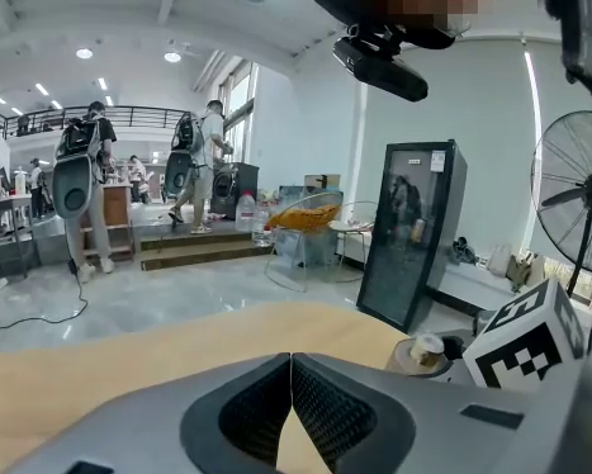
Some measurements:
What's the depth of the point at (299,198) in this frame?
1.82 meters, roughly.

Estimate the distance from the camera to the point at (252,336).
Estimated at 0.25 meters.

Can you tell me whether the point at (307,214) or the point at (176,240) is closer to the camera?
It's the point at (307,214).

distance from camera to the point at (126,256)?
Somewhere near 1.49 meters.

How far does the point at (155,314) lie from the point of view of this shot?
The depth is 0.86 meters.

Depth estimate for the point at (183,183), please.
I'd say 1.72 meters.

Distance from the point at (299,198) to the point at (155,314)?
Approximately 1.49 meters.

